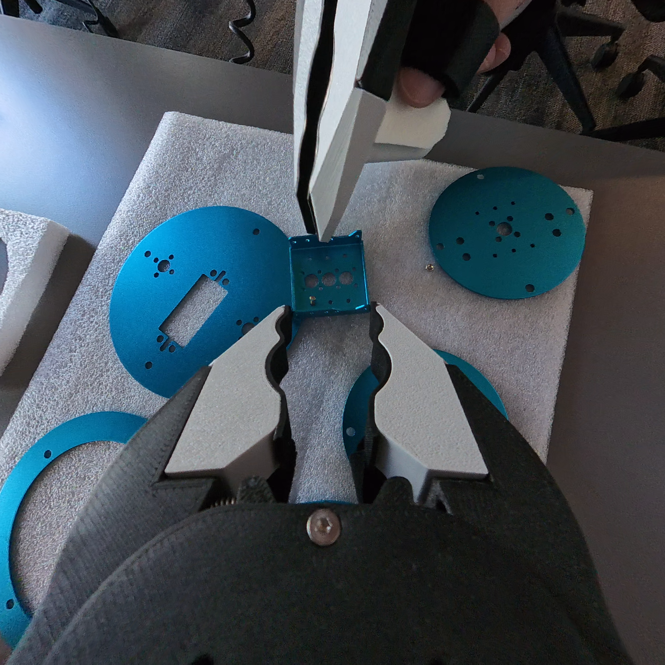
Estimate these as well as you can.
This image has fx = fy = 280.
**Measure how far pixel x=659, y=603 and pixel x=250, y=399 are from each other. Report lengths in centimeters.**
about 19.2 centimeters

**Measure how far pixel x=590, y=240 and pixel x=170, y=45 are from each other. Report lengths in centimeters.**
about 175.0 centimeters

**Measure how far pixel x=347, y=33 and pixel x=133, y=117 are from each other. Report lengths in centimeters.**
about 19.3 centimeters

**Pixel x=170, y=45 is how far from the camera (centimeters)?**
about 117.5 centimeters

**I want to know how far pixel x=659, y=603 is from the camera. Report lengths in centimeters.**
about 11.8 centimeters

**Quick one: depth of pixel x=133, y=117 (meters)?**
about 0.206 meters

